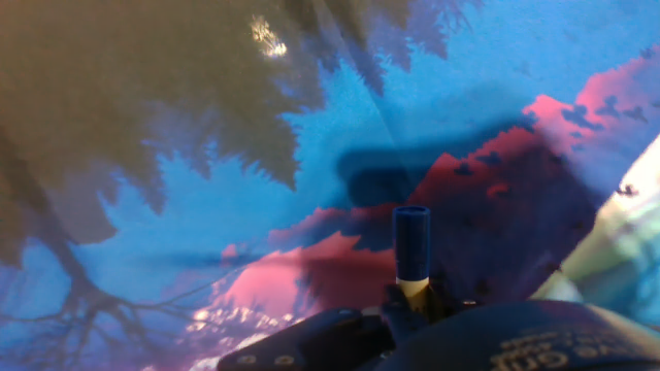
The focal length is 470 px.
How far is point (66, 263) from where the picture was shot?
0.319 m

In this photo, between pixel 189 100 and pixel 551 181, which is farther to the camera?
pixel 551 181

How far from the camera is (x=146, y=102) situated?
0.302m

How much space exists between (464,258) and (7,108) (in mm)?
321

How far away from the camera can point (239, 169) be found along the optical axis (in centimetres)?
31.5

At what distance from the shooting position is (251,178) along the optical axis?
0.317 meters

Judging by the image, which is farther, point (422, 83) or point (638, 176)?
point (638, 176)

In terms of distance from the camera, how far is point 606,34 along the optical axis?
1.027 ft

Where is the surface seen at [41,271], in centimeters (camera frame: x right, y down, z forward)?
(-20.1, 5.7, 31.9)

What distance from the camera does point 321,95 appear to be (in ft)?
1.010

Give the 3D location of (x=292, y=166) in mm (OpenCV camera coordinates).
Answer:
(-30, -14, 317)

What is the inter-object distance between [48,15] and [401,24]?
0.218 meters

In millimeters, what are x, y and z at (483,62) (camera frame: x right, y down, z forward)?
(97, -83, 311)

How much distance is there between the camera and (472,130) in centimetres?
32.1

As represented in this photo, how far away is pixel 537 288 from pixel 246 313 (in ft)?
0.708

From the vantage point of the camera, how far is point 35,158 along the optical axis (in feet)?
0.995

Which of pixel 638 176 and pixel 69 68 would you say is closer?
pixel 69 68

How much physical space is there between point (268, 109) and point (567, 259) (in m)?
0.243

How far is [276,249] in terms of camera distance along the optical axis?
328 mm

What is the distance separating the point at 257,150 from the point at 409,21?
0.131 metres
